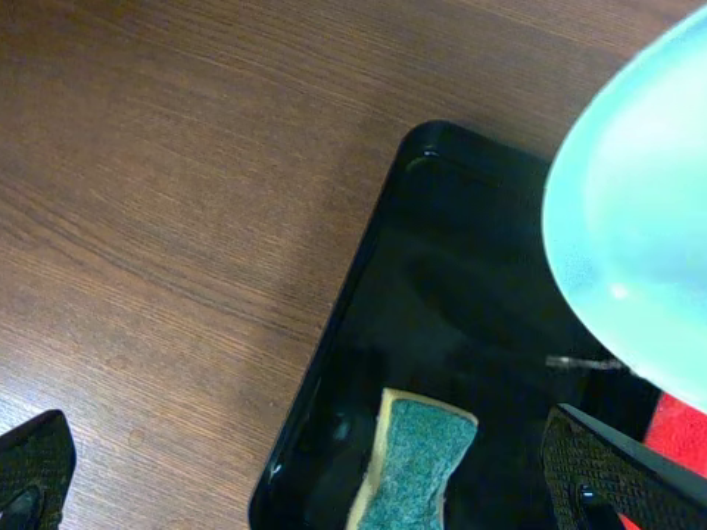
Along the viewing direction, how far away is the spot at (77,346)?
A) 57.6 centimeters
B) 30.4 centimeters
C) 206.4 centimeters
D) 109.0 centimeters
B

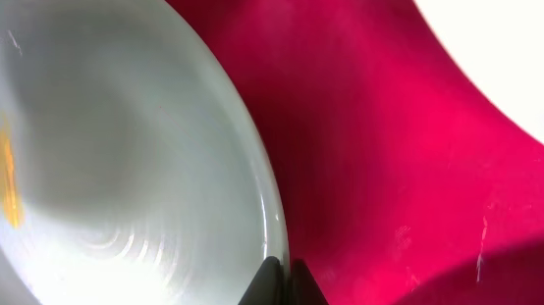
Along the viewing direction, how far away is the spot at (128,255)?
A) 6.8 centimeters
B) 13.3 centimeters
C) 25.8 centimeters
B

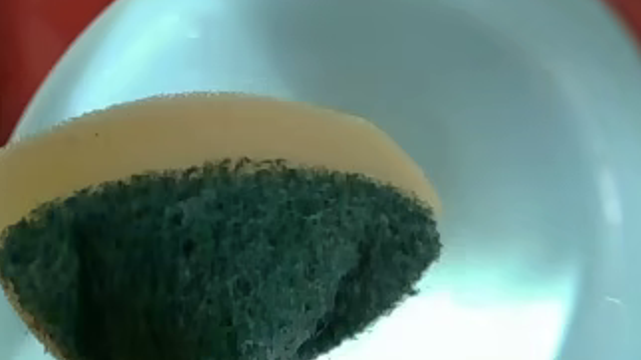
Along the viewing direction, how far away is the spot at (375,110)?
A) 11.7 centimeters
B) 26.4 centimeters
C) 17.6 centimeters
C

